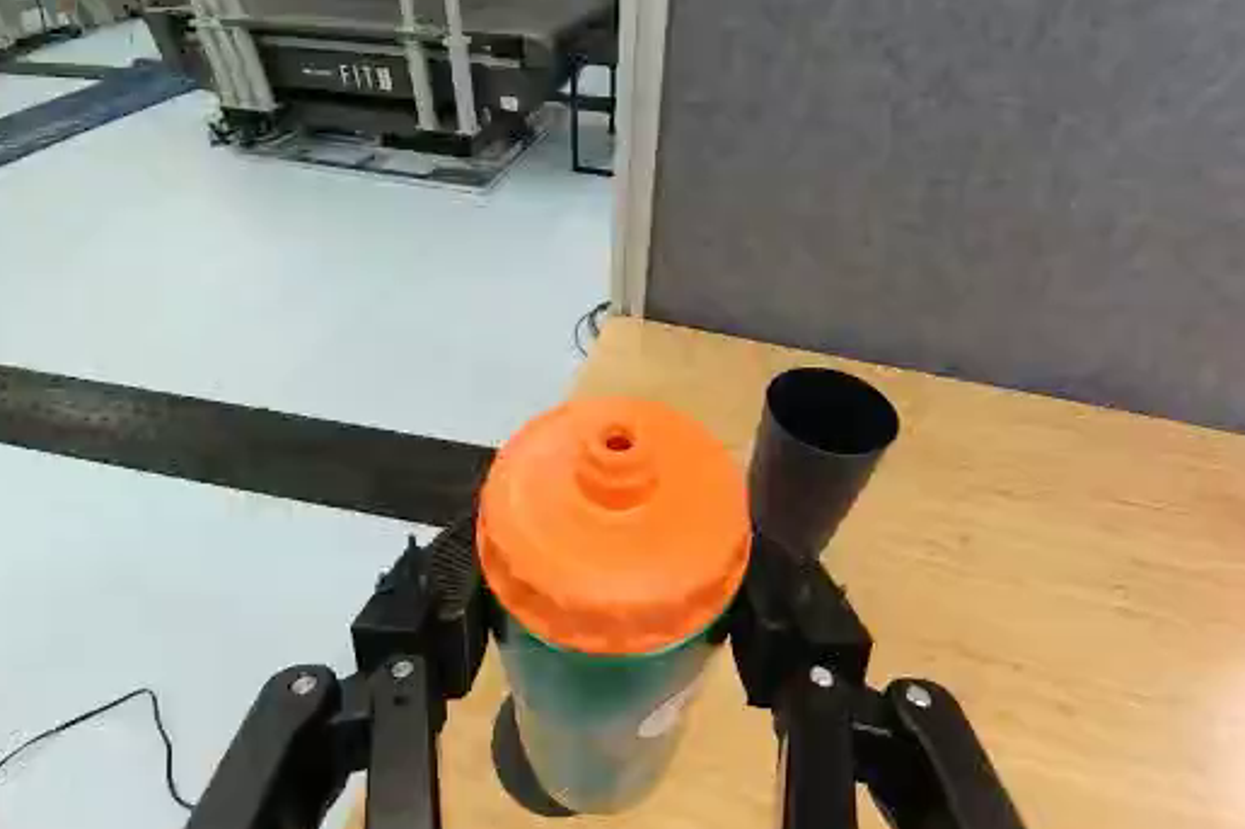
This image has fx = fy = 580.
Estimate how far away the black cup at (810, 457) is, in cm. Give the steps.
Real size ≈ 8.0 cm
Opposite edges: (759, 425), (861, 489)
Size in pixels = sqrt((861 - 759)^2 + (489 - 425)^2) = 120 px
Depth = focal length * real size / size in pixels = 580 * 8.0 / 120 = 38.7 cm
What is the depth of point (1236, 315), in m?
0.57
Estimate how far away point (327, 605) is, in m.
1.21
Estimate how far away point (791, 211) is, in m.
0.63
